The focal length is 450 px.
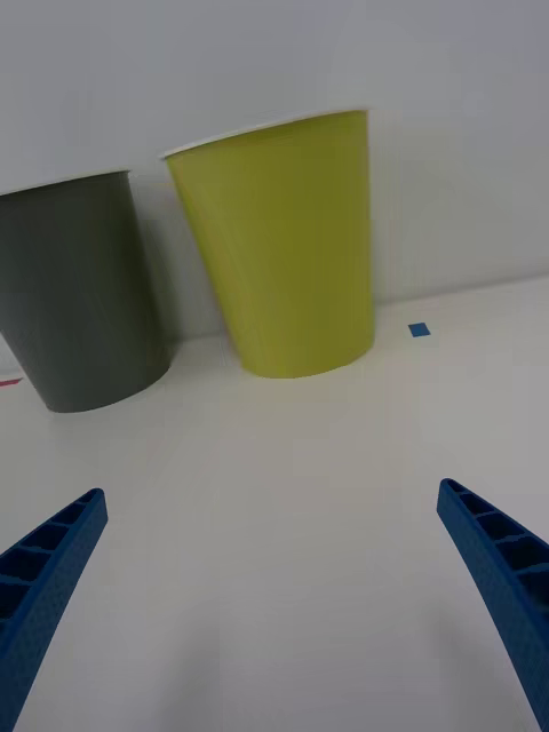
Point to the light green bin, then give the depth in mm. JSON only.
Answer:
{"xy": [286, 247], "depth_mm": 400}

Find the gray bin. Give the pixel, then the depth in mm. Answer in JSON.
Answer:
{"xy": [74, 297], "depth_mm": 447}

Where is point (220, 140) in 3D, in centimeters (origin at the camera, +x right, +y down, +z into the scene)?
(-4.2, -18.1, 35.6)

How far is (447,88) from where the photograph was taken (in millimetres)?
495

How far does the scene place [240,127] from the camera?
52.2cm

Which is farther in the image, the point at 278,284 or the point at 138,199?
the point at 138,199

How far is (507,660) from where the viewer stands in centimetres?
18.6

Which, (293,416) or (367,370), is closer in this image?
(293,416)

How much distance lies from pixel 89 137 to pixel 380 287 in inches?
16.02

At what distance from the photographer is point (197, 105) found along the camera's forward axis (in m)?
0.513

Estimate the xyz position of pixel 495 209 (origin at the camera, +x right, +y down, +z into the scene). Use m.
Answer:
(0.276, -0.195, 0.550)

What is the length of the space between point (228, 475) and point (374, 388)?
159mm

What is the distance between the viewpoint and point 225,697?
19.6cm

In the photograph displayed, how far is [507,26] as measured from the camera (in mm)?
467

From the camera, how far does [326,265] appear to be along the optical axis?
1.360ft

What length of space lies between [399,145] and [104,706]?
0.571 m

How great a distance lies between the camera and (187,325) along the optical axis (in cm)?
64.3

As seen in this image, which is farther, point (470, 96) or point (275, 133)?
point (470, 96)

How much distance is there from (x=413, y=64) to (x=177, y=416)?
45.6 centimetres
